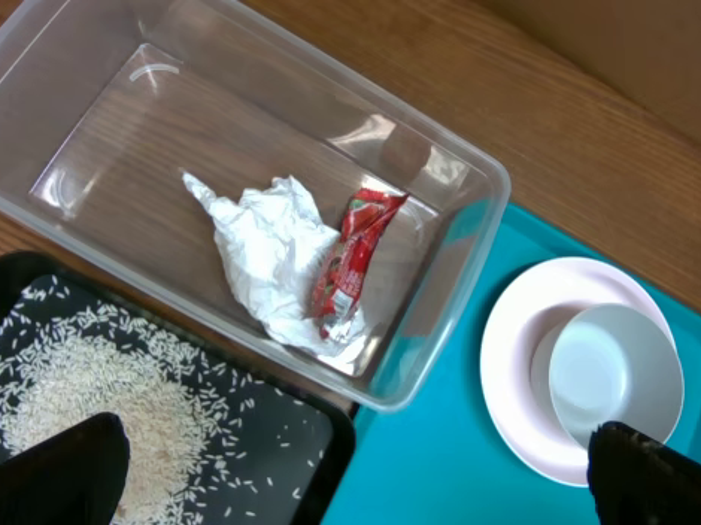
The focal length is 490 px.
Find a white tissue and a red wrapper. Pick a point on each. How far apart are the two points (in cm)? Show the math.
White tissue: at (275, 239), depth ≈ 34.6 cm
Red wrapper: at (375, 206), depth ≈ 39.2 cm
Difference in the image plane ≈ 7.8 cm
Depth difference = 39.2 - 34.6 = 4.6 cm
Total distance = √(difference in the image plane² + depth difference²) = √(7.8² + 4.6²) = 9.1 cm
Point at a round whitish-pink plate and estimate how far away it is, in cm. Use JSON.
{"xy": [570, 284], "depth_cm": 42.0}
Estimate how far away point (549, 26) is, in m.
0.455
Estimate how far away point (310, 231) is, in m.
0.367
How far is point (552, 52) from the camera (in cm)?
47.6
